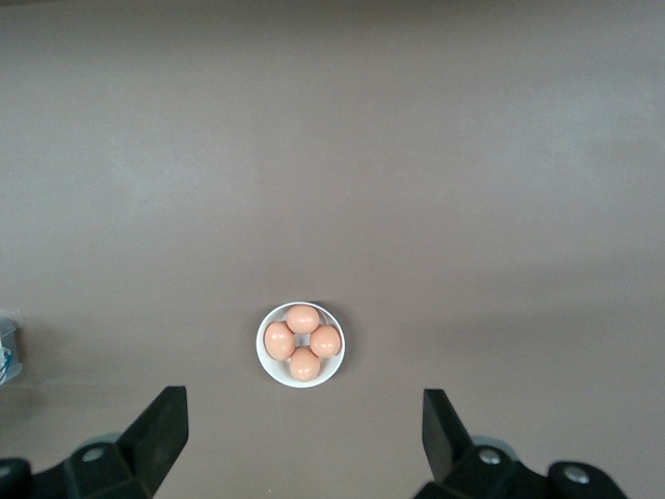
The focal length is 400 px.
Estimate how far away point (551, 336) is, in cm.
57.1
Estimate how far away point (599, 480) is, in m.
0.093
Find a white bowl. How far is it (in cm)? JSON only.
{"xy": [275, 368], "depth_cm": 55.0}
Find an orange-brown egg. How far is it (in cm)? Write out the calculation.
Position in the image: (301, 316)
Endpoints: (287, 319), (318, 319)
Apparent span = 318 - 287 = 31 px
Actual span ≈ 4.2 cm
Distance from the camera = focal length × actual span / apparent span = 400 × 4.2 / 31 = 54.2 cm
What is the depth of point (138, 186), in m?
0.565
